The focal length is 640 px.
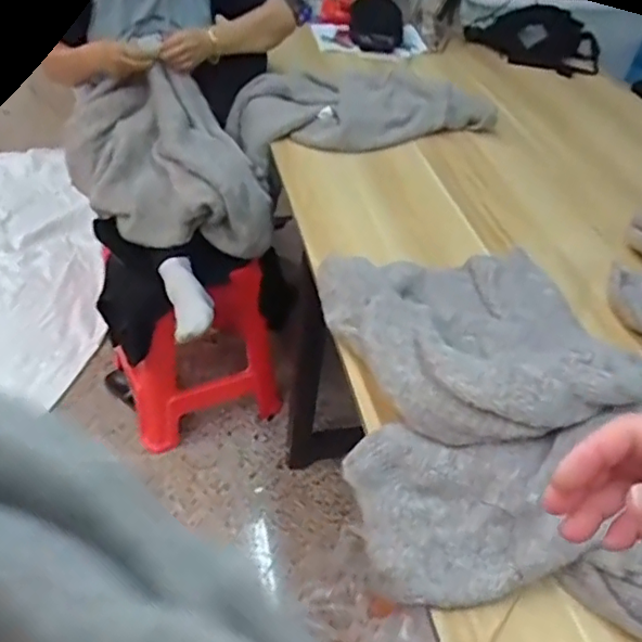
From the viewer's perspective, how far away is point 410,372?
2.491 ft

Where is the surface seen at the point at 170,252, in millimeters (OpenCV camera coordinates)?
(-302, -138, 1278)

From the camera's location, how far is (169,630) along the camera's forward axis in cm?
37.5

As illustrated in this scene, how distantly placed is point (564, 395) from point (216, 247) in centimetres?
82.3

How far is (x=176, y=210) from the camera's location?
4.027 ft

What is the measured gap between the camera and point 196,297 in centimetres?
118.5

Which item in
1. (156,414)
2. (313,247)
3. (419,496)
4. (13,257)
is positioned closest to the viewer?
(419,496)

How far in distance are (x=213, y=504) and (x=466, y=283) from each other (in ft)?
2.678

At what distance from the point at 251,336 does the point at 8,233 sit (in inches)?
42.65

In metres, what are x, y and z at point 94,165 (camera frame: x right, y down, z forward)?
(-0.465, -0.320, 1.309)

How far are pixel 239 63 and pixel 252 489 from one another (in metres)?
0.991

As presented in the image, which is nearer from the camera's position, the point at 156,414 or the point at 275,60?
the point at 156,414

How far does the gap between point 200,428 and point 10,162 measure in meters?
1.430

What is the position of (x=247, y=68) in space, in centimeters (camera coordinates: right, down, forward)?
(-16.7, -57.4, 144.9)

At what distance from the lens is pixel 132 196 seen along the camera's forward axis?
1247 mm

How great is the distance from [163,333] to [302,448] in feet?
1.477

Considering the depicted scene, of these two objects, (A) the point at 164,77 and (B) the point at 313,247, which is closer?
(B) the point at 313,247

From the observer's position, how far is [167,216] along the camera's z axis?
4.089 feet

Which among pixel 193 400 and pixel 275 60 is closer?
pixel 193 400

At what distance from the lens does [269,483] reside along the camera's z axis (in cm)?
153.7

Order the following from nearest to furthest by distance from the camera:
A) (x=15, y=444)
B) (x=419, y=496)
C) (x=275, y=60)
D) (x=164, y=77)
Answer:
(x=15, y=444) < (x=419, y=496) < (x=164, y=77) < (x=275, y=60)

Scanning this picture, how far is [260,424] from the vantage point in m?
1.614

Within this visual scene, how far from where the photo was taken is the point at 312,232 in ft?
3.462
